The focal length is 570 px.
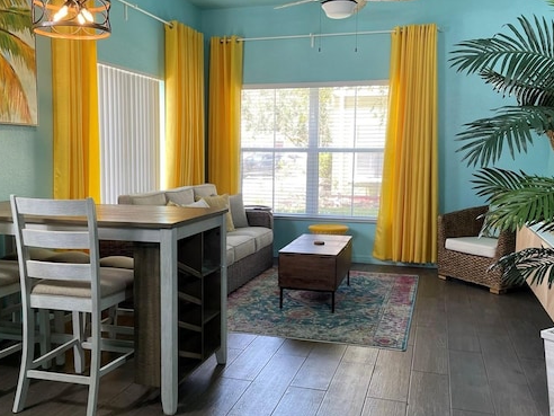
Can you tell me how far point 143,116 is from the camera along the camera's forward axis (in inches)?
215

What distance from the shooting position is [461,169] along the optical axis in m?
6.05

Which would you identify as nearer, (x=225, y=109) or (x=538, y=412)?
(x=538, y=412)

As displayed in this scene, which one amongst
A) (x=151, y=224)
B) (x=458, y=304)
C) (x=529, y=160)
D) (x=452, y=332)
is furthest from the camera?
(x=529, y=160)

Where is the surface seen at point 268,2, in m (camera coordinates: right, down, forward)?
(-0.10, -2.28, 6.31)

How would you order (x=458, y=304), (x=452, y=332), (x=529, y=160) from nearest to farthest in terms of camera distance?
(x=452, y=332) < (x=458, y=304) < (x=529, y=160)

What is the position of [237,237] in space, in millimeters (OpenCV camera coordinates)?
(-375, 274, 5280)

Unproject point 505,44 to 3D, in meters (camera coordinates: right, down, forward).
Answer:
(1.03, -0.74, 2.60)

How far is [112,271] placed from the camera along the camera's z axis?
112 inches

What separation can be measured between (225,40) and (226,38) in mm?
18

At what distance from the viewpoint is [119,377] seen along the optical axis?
3.01 meters

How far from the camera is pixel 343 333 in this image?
3833 mm

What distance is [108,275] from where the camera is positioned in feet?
9.02

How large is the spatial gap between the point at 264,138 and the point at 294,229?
1132 mm

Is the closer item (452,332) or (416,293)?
(452,332)

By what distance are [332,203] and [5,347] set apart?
4.00 metres

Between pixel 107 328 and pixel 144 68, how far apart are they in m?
2.95

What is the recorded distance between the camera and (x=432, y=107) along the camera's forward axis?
19.3 ft

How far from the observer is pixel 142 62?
17.3 feet

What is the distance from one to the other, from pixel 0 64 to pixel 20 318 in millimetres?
1586

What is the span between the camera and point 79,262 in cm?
305

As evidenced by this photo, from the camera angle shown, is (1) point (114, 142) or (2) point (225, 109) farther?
(2) point (225, 109)

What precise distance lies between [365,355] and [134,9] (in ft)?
12.0
